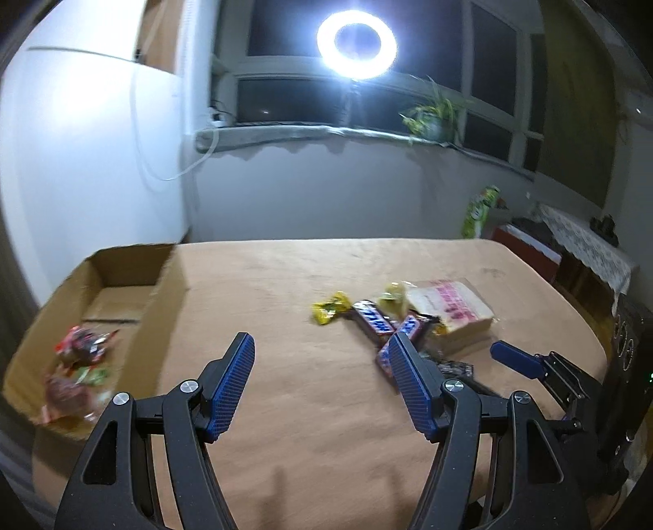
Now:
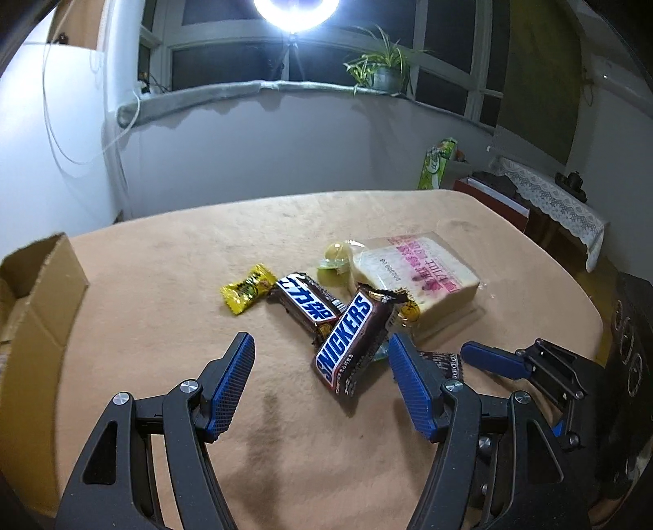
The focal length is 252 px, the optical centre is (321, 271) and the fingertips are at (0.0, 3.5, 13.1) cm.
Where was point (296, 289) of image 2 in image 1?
[366, 310]
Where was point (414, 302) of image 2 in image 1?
[444, 325]
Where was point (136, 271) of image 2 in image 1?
[235, 284]
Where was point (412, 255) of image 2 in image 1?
[447, 294]
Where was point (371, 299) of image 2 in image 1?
[417, 319]
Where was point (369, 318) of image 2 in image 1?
[415, 331]
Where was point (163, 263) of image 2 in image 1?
[258, 281]
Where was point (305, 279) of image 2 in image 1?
[372, 304]
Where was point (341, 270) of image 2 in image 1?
[397, 301]
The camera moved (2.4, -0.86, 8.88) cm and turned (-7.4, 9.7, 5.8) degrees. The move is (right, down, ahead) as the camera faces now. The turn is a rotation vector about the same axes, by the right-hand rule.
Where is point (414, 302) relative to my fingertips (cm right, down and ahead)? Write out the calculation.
Match in image 1: (444, 325)
Lens distortion: too large to triangulate
Depth by eye ≈ 15.9 cm
Right of the camera ≈ 6.2 cm
Down from the camera ≈ 2.1 cm
From the fingertips = (right, down, depth) - fingertips = (6.2, 2.1, 15.9) - (0.0, 3.5, 13.1) = (6.2, -1.4, 2.8) cm
Would closing now pinch that exact spot? no
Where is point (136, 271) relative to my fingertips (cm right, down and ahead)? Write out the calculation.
Match in image 1: (235, 284)
Lens distortion: too large to triangulate
Depth by eye ≈ 21.0 cm
Right of the camera ≈ -19.1 cm
Down from the camera ≈ -0.1 cm
From the fingertips = (right, down, depth) - fingertips = (-19.1, -0.1, 21.0) - (0.0, 3.5, 13.1) = (-19.1, -3.6, 7.9) cm
Would closing now pinch that exact spot? no
